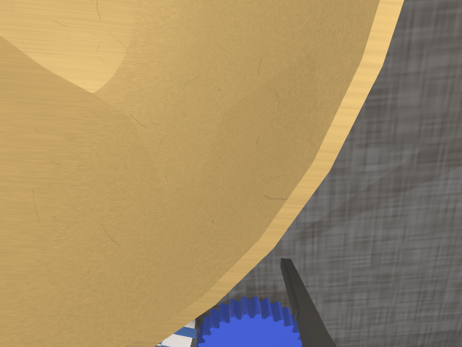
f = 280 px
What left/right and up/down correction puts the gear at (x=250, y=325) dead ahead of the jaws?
2.1 centimetres right; 3.5 centimetres down
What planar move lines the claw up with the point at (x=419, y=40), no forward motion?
8.0 centimetres right; 8.8 centimetres up
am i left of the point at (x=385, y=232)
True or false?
true
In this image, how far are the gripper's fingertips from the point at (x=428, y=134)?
10.7 centimetres
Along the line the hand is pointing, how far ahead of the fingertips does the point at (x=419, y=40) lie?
0.9 centimetres
